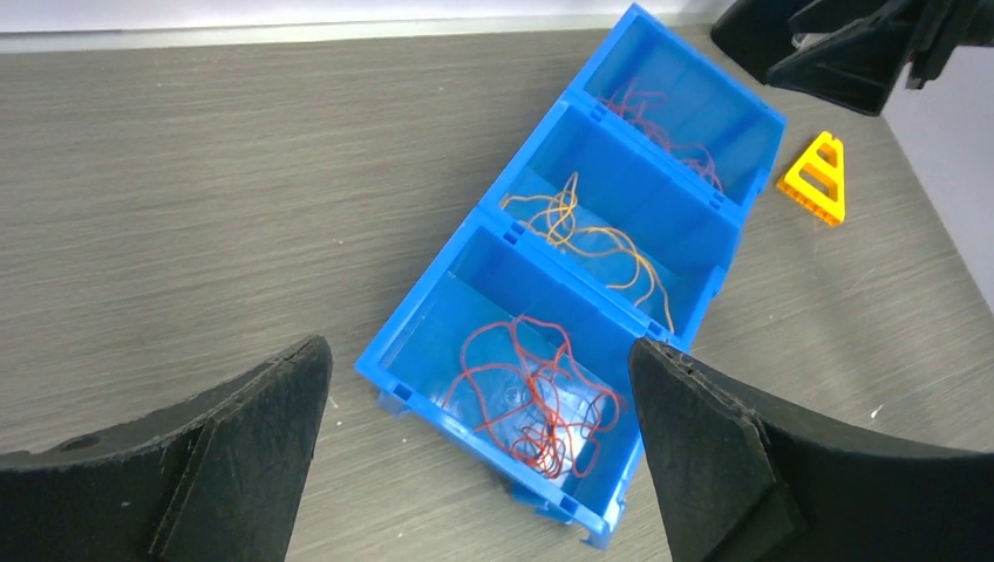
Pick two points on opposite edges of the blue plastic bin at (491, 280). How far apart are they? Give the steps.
Real size ≈ 15.3 cm
Opposite edges: (479, 456), (593, 288)
Size in the image = √((593 - 479)² + (456 - 288)²) = 203 px
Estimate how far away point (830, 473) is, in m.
0.063
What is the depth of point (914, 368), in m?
0.620
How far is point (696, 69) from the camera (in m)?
0.526
